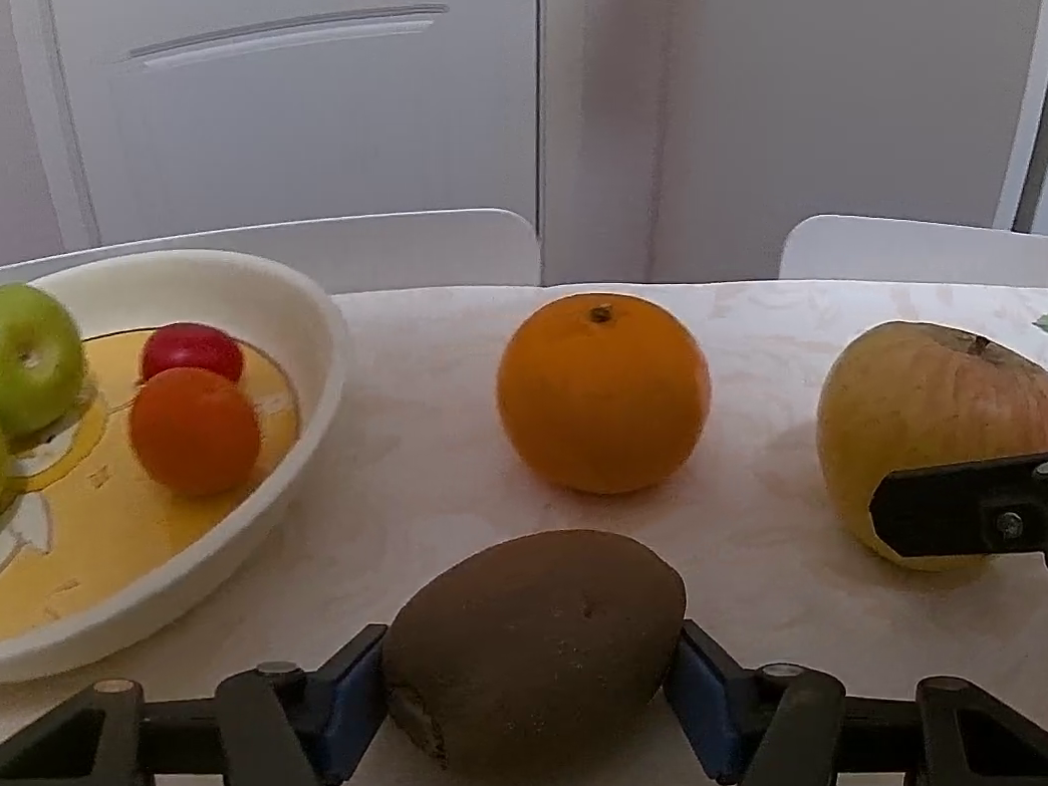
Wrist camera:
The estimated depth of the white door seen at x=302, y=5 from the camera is 90.9 cm.
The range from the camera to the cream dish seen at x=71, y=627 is 13.3 cm.
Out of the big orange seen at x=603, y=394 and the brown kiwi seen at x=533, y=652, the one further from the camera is the big orange.
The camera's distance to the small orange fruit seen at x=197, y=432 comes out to 18.7 cm.
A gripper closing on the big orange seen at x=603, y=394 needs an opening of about 5.8 cm.
